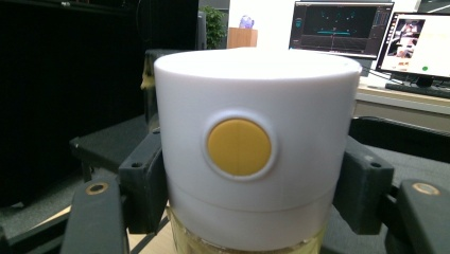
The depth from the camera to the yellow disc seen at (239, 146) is 5.6 centimeters.
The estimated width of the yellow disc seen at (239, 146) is 1.6 centimeters.
